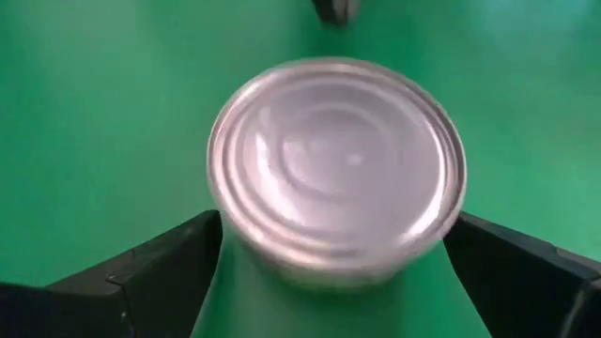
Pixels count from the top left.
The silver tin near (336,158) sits 9.4 centimeters from the camera.
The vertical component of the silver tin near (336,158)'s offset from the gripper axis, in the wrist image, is 2.6 centimeters up.
